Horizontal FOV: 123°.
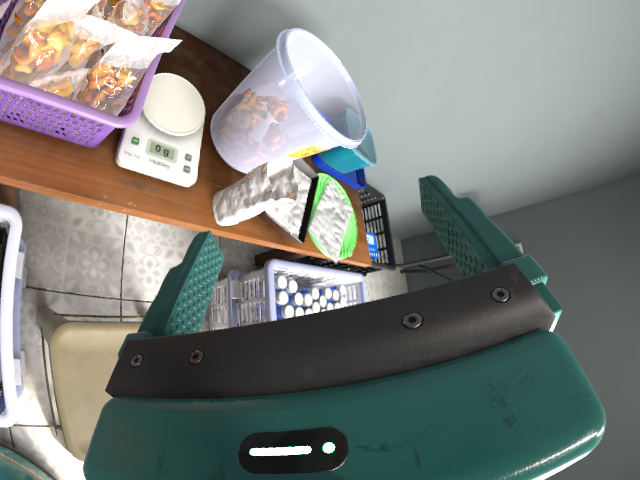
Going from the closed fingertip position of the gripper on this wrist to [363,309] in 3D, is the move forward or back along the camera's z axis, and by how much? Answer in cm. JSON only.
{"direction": "back", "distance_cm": 8.8}

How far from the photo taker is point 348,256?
0.795 meters

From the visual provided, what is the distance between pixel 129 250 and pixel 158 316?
763mm

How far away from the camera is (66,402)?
320 millimetres

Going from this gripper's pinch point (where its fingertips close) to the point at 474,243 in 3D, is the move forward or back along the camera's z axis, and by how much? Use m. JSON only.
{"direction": "back", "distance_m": 0.062}

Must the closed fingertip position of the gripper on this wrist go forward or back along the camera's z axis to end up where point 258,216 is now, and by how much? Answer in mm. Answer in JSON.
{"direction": "forward", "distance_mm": 406}

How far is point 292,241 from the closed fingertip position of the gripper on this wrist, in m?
0.477

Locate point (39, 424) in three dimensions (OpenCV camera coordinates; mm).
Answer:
(-651, 428, 371)

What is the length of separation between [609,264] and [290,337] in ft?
7.495

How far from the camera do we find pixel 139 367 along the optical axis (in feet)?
0.209

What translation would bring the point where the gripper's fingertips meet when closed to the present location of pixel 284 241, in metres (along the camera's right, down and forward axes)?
(-0.070, 0.013, 0.454)

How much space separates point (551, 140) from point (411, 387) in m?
1.417

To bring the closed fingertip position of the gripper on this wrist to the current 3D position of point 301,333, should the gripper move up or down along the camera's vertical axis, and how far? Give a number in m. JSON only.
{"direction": "down", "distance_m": 0.031}

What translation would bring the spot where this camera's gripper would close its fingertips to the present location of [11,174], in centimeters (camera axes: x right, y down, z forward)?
(-37.6, -7.0, 6.5)

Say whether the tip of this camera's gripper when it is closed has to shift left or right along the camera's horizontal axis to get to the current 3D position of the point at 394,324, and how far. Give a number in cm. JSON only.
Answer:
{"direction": "right", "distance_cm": 1.8}

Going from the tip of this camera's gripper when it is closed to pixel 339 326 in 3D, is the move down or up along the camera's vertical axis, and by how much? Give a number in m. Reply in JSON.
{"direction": "down", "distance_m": 0.029}

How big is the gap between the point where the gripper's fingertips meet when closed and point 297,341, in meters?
0.096

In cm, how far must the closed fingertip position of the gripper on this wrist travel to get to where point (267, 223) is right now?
43.2

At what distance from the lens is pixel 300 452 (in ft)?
0.129

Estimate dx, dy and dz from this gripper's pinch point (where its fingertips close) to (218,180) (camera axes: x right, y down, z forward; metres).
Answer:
(-0.178, -0.095, 0.349)
